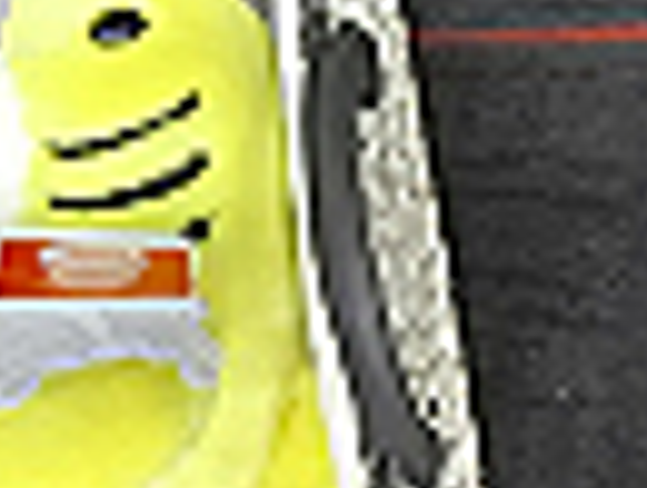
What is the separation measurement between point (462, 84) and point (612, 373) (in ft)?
0.483

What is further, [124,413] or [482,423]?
[482,423]

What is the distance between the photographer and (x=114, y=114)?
242 mm

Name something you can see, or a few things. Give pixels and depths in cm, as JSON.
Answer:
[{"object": "yellow soft toy", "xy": [84, 383], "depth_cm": 20.1}]

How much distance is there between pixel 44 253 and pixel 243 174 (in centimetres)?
6.4

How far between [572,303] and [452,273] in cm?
5.4

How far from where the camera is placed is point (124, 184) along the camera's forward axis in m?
0.242

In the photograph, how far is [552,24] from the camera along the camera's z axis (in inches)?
16.30

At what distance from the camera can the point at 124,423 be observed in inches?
7.98

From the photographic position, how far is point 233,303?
0.257 meters

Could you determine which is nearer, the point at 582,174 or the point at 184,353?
the point at 184,353

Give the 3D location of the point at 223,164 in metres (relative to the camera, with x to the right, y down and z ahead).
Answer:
(-0.029, -0.023, 0.250)

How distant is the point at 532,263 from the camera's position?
0.413 meters

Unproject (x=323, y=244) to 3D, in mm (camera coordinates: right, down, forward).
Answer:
(-1, 0, 232)

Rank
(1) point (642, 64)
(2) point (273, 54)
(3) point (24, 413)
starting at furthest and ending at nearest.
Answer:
(1) point (642, 64)
(2) point (273, 54)
(3) point (24, 413)

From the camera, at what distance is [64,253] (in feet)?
0.730

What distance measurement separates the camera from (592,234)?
40.7cm

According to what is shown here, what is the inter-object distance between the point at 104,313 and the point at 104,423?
2.6 centimetres
